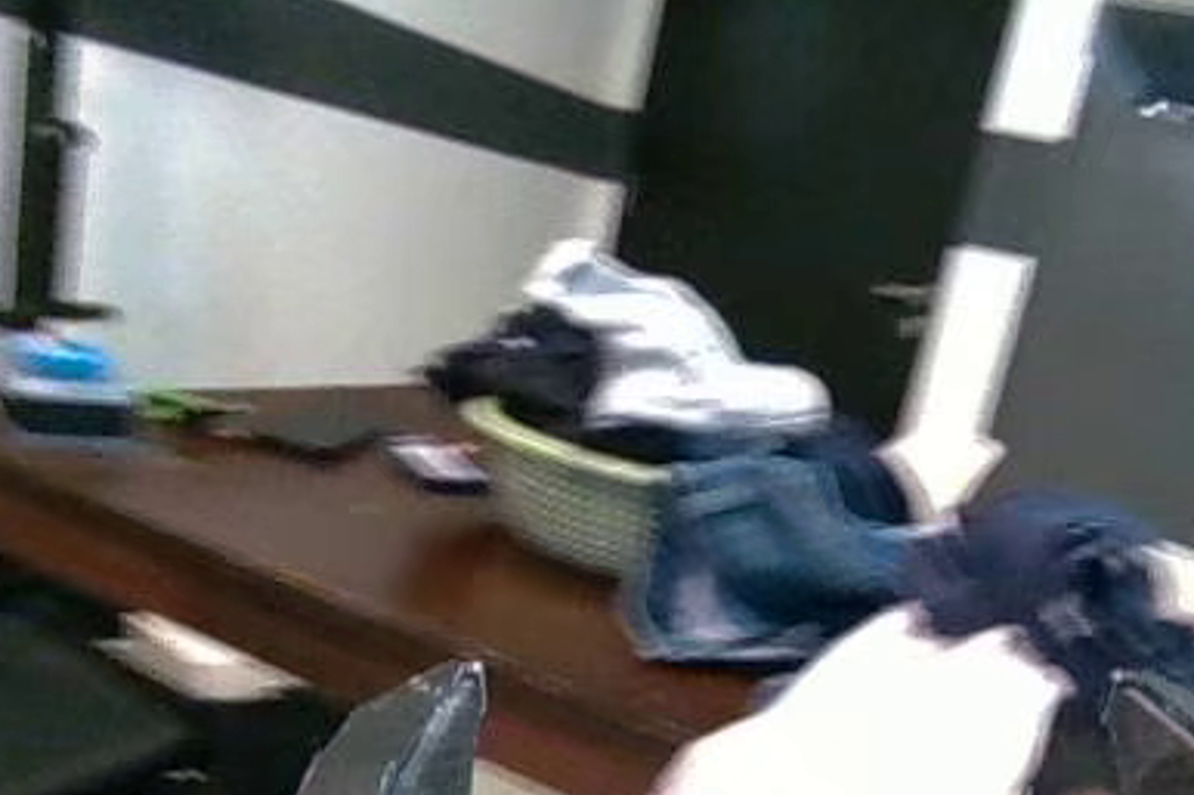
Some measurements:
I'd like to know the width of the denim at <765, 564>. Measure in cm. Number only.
15.6

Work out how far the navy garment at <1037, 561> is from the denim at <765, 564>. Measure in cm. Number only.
15.7

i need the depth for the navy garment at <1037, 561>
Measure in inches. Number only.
27.2

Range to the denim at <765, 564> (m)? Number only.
0.748

